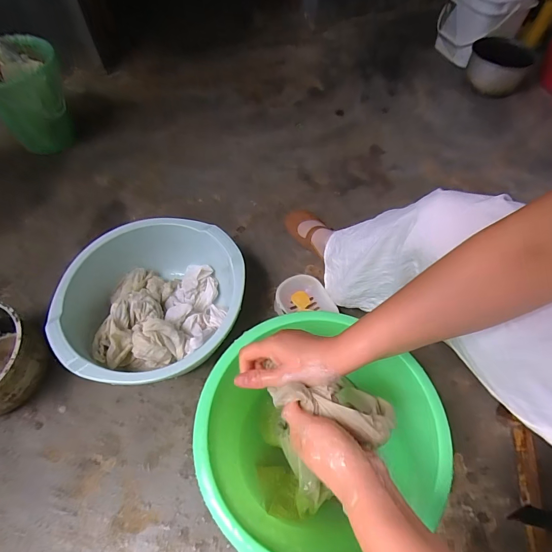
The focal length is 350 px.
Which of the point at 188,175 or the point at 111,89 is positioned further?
the point at 111,89

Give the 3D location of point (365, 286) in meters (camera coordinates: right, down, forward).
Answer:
(0.161, 0.020, 0.640)

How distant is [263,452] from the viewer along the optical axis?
619 mm

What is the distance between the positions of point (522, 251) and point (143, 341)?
0.616m

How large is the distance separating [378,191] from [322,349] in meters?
0.774

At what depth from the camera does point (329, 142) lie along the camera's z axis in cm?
113.0

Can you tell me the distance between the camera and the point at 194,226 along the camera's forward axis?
765 millimetres

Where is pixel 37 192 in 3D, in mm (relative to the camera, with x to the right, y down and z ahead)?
(-646, -228, 961)

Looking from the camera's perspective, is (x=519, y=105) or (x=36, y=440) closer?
(x=36, y=440)

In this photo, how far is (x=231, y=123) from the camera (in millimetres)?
1259

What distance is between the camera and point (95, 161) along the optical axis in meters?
1.073

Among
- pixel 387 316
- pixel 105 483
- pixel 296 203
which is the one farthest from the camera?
pixel 296 203

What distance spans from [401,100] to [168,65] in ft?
2.827

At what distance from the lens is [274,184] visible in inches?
40.02

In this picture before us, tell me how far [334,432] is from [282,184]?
31.72 inches

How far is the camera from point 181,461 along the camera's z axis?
671mm

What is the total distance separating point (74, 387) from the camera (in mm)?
731

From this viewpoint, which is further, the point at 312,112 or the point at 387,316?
the point at 312,112

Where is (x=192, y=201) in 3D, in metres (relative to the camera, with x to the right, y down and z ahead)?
(-0.233, -0.208, 0.990)

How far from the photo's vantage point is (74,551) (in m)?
0.595

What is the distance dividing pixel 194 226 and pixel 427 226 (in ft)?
1.628

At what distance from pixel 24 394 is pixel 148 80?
3.538 feet

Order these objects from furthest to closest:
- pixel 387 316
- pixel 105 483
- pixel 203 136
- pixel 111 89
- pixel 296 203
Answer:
pixel 111 89 → pixel 203 136 → pixel 296 203 → pixel 105 483 → pixel 387 316
